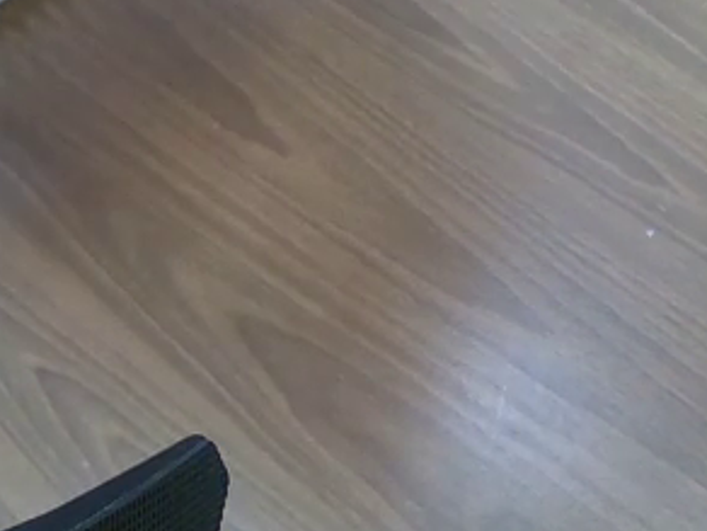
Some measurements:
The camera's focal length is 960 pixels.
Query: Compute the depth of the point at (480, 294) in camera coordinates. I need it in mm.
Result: 359 mm.
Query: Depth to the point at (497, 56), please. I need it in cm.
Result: 40 cm.
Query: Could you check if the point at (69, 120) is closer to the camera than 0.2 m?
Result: No.
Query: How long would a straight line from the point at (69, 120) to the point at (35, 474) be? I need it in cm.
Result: 15 cm.
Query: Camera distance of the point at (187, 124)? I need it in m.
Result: 0.43 m.
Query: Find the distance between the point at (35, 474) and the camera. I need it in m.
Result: 0.39 m.
